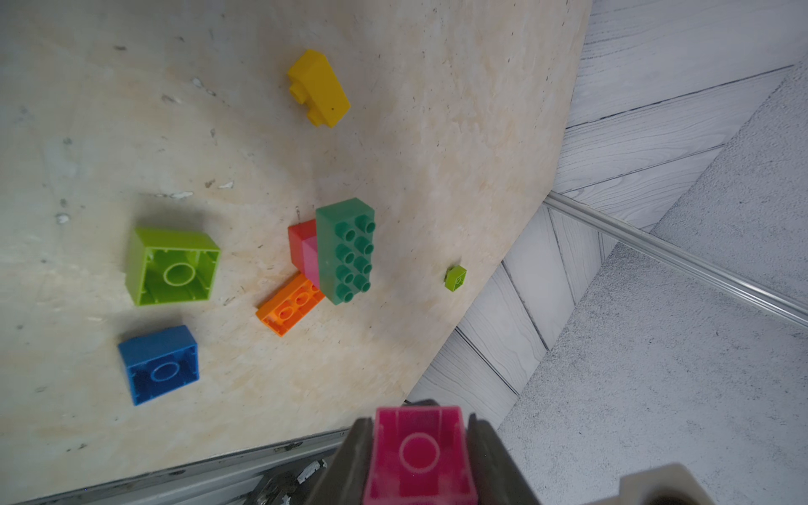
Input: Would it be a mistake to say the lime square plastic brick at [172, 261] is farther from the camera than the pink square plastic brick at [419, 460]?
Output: No.
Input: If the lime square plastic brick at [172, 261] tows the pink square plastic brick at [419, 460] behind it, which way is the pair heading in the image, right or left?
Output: Left.
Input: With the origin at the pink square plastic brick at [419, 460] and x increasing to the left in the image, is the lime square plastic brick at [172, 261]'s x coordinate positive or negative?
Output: Positive.
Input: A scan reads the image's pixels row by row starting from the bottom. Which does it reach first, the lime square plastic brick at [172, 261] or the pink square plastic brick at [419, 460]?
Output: The pink square plastic brick.
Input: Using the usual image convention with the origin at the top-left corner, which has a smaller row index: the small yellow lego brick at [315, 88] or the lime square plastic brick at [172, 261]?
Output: The small yellow lego brick.
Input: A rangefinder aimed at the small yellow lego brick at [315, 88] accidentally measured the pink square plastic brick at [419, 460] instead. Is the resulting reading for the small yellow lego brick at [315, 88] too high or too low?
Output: Too low.
